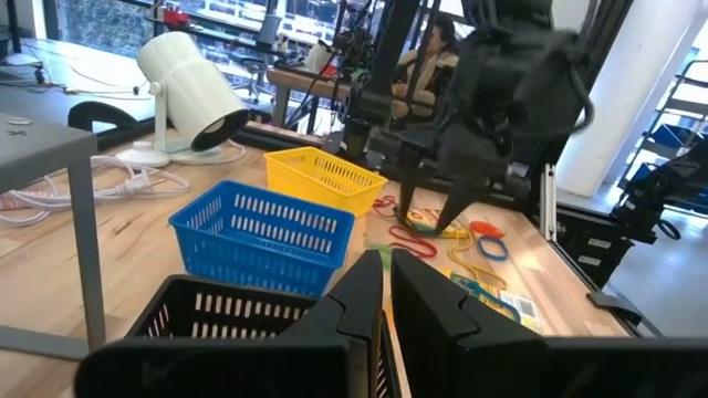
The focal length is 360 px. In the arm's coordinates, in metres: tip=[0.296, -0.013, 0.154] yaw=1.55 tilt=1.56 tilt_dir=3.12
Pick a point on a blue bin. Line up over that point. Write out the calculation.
Blue bin: pixel (259, 250)
Where the gripper would land: below the picture
Gap right in the picture ≈ -0.070 m
Gap up in the picture ≈ 0.171 m
Picture right, in the arm's axes = (cos(yaw), sin(yaw)) = (cos(1.55), sin(1.55)) = (0.021, 1.000)
Picture up, in the arm's axes = (-sin(yaw), cos(yaw)) = (-1.000, 0.021)
Move = gap right × picture right + gap up × picture up = -0.070 × (0.021, 1.000) + 0.171 × (-1.000, 0.021) = (-0.172, -0.066) m
New position = tip + move = (0.296, -0.013) + (-0.172, -0.066) = (0.124, -0.079) m
Distance to move = √((-0.172)² + (-0.066)²) = 0.184 m
Lined up before moving (within 0.02 m)? 0.184 ≥ 0.02, so no
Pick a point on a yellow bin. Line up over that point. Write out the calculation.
Yellow bin: pixel (315, 187)
Where the gripper would land: below the picture
Gap right in the picture ≈ -0.042 m
Gap up in the picture ≈ 0.348 m
Picture right, in the arm's axes = (cos(yaw), sin(yaw)) = (cos(1.55), sin(1.55)) = (0.021, 1.000)
Picture up, in the arm's axes = (-sin(yaw), cos(yaw)) = (-1.000, 0.021)
Move = gap right × picture right + gap up × picture up = -0.042 × (0.021, 1.000) + 0.348 × (-1.000, 0.021) = (-0.349, -0.035) m
New position = tip + move = (0.296, -0.013) + (-0.349, -0.035) = (-0.053, -0.048) m
Distance to move = √((-0.349)² + (-0.035)²) = 0.351 m
Lined up before moving (within 0.02 m)? 0.351 ≥ 0.02, so no
